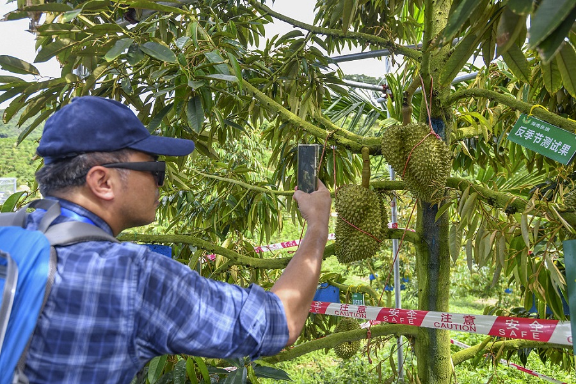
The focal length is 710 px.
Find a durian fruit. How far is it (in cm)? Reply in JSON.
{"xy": [359, 219], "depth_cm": 177.4}
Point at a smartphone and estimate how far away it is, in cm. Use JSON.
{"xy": [308, 167], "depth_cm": 161.3}
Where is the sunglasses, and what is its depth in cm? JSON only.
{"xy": [143, 168], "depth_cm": 132.7}
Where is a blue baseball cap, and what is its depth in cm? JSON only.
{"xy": [102, 132], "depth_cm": 130.0}
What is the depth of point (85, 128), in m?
1.290
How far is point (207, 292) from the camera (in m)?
1.230
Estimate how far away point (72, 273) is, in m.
1.169
